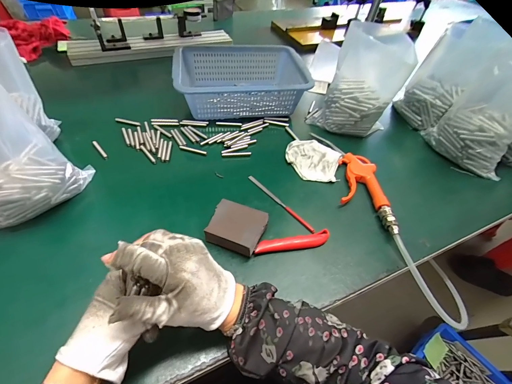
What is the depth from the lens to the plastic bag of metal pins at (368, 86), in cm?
54.9
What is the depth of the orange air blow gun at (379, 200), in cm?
47.3
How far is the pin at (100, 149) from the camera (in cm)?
51.5
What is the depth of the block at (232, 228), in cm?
39.4
